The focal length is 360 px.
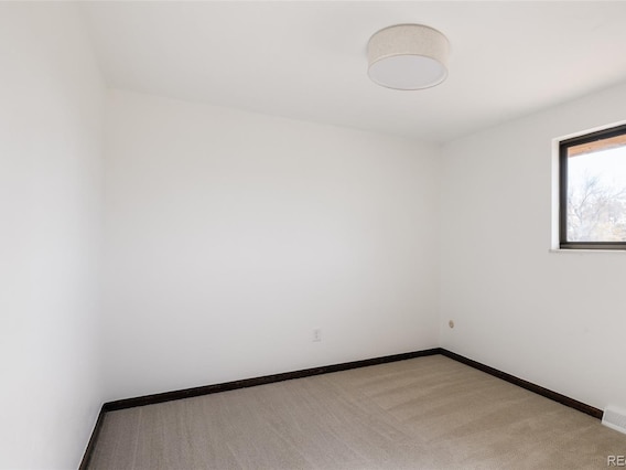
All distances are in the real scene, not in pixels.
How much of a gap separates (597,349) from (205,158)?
3.46m

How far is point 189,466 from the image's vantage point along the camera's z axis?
212 cm

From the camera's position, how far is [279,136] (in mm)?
3407

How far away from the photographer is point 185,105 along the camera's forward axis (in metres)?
3.05

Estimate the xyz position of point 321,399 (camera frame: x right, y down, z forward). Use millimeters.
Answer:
(70, 1344, 2952)

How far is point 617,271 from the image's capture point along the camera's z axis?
2557 millimetres

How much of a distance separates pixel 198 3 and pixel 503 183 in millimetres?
2984

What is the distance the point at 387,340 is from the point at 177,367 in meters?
2.13

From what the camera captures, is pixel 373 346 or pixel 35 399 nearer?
pixel 35 399

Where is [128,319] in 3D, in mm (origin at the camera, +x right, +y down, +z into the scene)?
(-1424, 652, 2856)

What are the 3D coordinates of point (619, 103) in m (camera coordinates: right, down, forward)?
(2.23, -0.96, 2.55)

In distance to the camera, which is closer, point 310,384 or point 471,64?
point 471,64

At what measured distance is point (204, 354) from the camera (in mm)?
3097

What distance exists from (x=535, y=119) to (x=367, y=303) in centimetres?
234

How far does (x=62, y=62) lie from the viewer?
167 cm

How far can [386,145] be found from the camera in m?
3.96

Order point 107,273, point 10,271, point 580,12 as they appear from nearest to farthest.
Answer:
point 10,271
point 580,12
point 107,273

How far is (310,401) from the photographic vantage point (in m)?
2.93

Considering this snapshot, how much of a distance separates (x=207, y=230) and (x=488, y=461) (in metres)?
2.59

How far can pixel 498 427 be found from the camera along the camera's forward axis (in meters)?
2.50

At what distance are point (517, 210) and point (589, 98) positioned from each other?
1033mm

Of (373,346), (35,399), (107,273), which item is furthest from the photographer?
(373,346)

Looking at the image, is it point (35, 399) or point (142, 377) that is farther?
point (142, 377)
